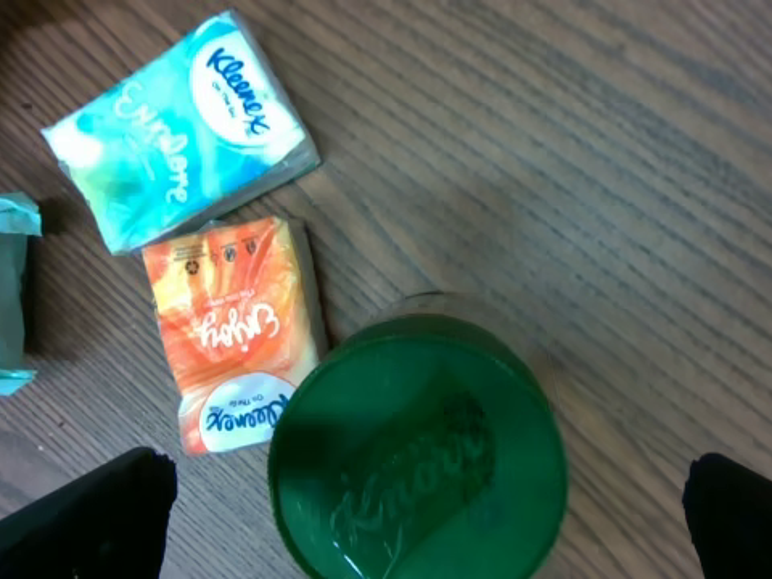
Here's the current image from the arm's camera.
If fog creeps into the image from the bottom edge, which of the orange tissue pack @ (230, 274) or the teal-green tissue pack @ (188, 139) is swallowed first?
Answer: The orange tissue pack
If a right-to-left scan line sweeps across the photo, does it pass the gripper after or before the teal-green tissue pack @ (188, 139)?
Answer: Before
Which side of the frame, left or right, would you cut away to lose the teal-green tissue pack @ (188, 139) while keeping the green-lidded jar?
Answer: Left
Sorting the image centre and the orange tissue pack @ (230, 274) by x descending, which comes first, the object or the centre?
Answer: The centre
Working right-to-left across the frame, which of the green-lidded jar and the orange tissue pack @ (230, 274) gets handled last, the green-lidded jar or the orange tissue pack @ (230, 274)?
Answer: The orange tissue pack
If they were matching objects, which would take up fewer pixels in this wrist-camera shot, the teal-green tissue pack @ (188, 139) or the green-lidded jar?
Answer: The teal-green tissue pack
